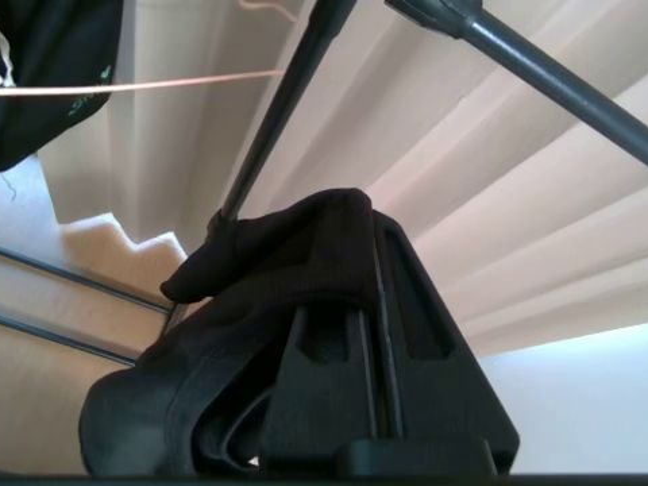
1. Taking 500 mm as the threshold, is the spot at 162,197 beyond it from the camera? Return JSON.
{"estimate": true}
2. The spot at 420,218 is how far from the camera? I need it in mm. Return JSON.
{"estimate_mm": 859}
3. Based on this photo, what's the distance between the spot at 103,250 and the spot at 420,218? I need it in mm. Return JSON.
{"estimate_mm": 845}
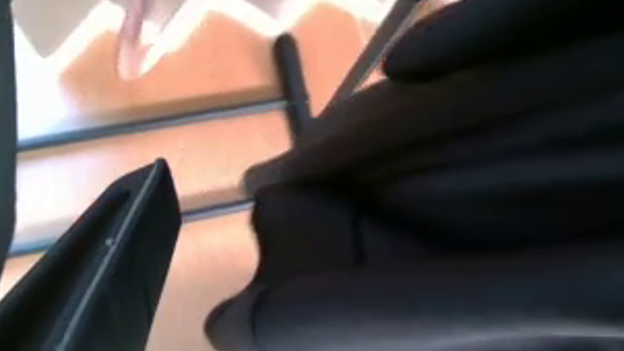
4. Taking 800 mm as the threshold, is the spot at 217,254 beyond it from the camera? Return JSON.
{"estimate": true}
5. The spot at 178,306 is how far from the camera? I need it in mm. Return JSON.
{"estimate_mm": 1075}
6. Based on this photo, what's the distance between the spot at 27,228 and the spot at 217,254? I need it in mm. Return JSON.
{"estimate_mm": 293}
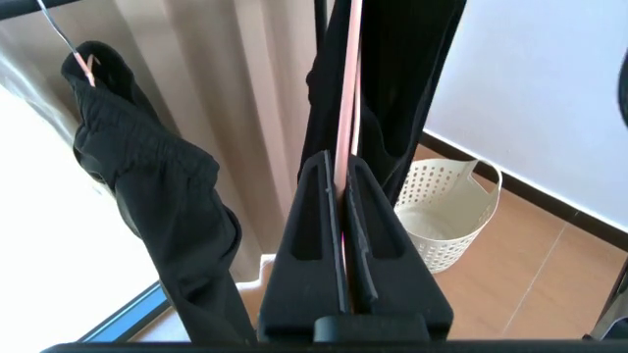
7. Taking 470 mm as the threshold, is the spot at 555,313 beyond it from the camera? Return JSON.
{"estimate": true}
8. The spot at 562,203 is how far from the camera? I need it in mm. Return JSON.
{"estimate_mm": 1293}
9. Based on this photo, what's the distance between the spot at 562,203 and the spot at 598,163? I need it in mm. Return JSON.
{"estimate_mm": 226}
